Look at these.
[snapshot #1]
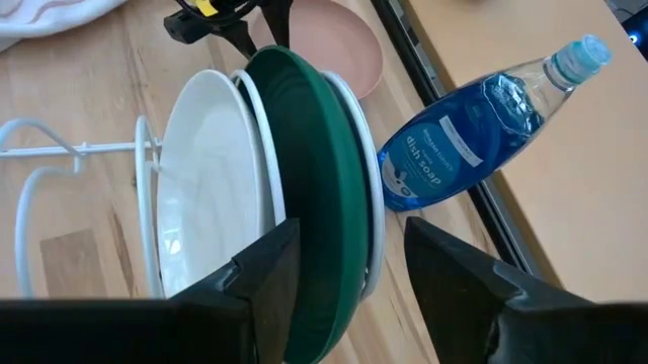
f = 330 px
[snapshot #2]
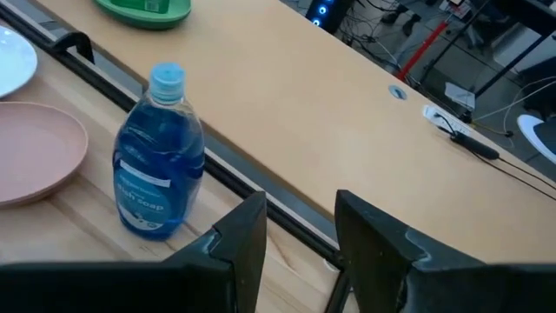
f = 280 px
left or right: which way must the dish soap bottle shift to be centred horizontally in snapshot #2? Right
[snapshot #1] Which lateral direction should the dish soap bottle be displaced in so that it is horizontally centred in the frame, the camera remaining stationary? Left
